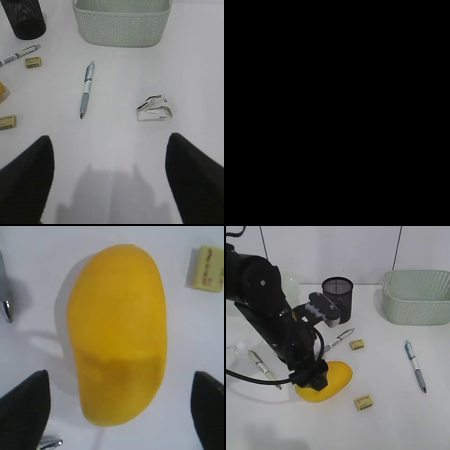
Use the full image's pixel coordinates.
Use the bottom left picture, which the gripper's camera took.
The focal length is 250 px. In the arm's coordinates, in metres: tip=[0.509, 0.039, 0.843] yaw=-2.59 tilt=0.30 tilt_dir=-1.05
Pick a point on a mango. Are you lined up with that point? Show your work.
Mango: pixel (117, 331)
Going straight down, the gripper lands at: (119, 380)
Offset right in the picture ≈ -0.002 m
Offset up in the picture ≈ 0.029 m
Picture right, in the arm's axes = (cos(yaw), sin(yaw)) = (cos(-2.59), sin(-2.59)) = (-0.852, -0.524)
Picture up, in the arm's axes = (-sin(yaw), cos(yaw)) = (0.524, -0.852)
Move = offset right * picture right + offset up * picture up = -0.002 * (-0.852, -0.524) + 0.029 * (0.524, -0.852) = (0.017, -0.024) m
Goal = tip + move = (0.509, 0.039) + (0.017, -0.024) = (0.526, 0.015) m
Distance to move = sqrt(0.017^2 + (-0.024)^2) = 0.029 m
Lined up (within 0.02 m)? 0.029 >= 0.02, so no
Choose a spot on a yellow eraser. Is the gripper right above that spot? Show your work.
Yellow eraser: pixel (209, 268)
Going straight down, the gripper lands at: (119, 380)
Offset right in the picture ≈ 0.066 m
Offset up in the picture ≈ 0.072 m
Picture right, in the arm's axes = (cos(yaw), sin(yaw)) = (cos(-2.59), sin(-2.59)) = (-0.852, -0.524)
Picture up, in the arm's axes = (-sin(yaw), cos(yaw)) = (0.524, -0.852)
Move = offset right * picture right + offset up * picture up = 0.066 * (-0.852, -0.524) + 0.072 * (0.524, -0.852) = (-0.019, -0.096) m
Goal = tip + move = (0.509, 0.039) + (-0.019, -0.096) = (0.490, -0.057) m
Distance to move = sqrt((-0.019)^2 + (-0.096)^2) = 0.098 m
Lined up (within 0.02 m)? 0.098 >= 0.02, so no
